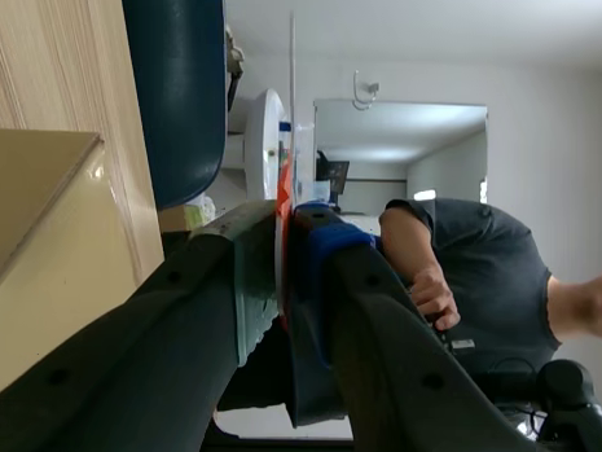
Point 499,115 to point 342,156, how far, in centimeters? It's about 93.8 centimeters.
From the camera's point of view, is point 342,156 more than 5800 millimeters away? No
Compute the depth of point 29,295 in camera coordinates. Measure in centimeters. Approximately 14.1 centimeters.
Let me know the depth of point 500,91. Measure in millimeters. Looks like 2664 millimeters.
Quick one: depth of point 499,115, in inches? 105.2 inches from the camera.
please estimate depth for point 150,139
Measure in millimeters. Approximately 575 millimeters.
